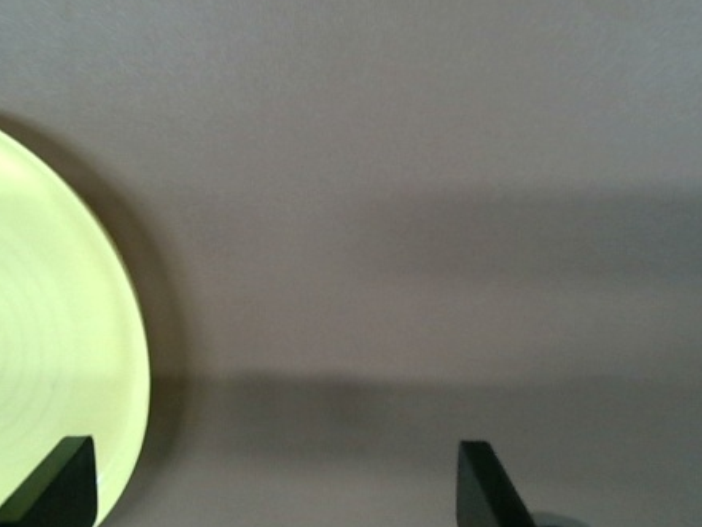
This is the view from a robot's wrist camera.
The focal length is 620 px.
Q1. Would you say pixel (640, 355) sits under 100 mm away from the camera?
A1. No

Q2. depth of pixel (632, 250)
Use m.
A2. 0.209 m

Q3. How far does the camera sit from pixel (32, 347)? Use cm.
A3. 22.2 cm

